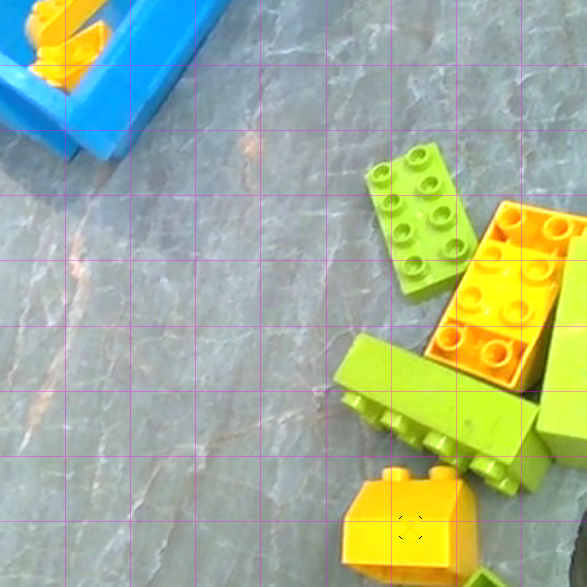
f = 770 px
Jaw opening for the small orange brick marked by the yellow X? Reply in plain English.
The small orange brick marked by the yellow X has a width of 4.2 cm.
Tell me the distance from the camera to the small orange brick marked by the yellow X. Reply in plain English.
Relative to the camera, the small orange brick marked by the yellow X sits at a depth of 21.9 cm.
